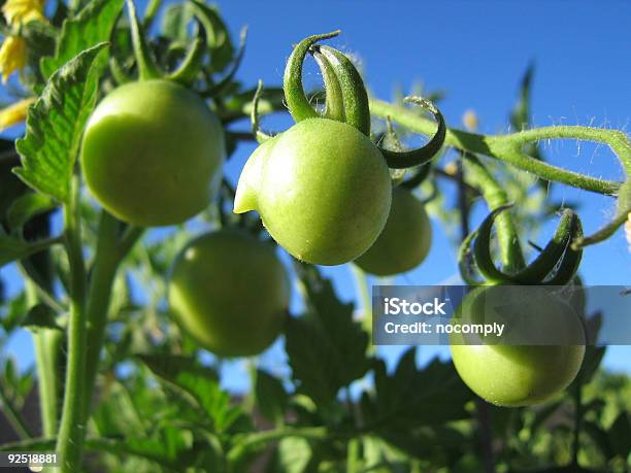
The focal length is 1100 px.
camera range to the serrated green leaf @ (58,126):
33 centimeters.
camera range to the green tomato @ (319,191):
26 centimeters.
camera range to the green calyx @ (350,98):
27 centimeters.
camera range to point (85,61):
31 centimeters.
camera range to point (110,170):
33 centimeters.
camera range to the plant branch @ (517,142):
31 centimeters.
